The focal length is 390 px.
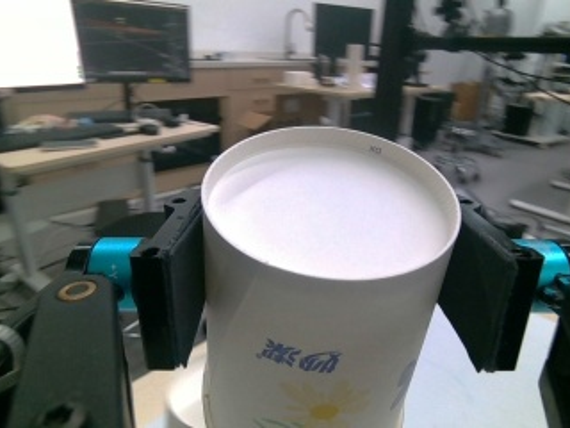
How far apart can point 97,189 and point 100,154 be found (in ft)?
1.833

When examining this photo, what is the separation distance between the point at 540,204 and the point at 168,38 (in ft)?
8.451

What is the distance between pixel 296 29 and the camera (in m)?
3.353

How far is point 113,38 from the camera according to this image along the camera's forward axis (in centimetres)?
153.7

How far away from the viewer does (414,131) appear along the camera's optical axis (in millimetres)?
4071

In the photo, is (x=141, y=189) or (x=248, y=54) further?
(x=248, y=54)

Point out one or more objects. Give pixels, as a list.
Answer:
- cup [325, 232]

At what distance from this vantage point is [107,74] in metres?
1.573

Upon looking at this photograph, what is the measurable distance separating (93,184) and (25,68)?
1.744ft

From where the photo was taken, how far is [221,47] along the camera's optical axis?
2.985 m

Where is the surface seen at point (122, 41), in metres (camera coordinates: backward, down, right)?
(-1.564, -0.701, -0.664)

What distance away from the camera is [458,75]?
4824 mm

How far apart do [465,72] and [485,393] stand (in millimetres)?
5236

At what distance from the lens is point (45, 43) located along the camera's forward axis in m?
1.347

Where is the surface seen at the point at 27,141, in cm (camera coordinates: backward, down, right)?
(-124.3, -23.4, -83.5)

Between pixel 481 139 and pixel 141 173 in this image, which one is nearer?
pixel 141 173

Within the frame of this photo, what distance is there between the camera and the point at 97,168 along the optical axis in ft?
5.559

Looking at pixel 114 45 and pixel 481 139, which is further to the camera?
pixel 481 139
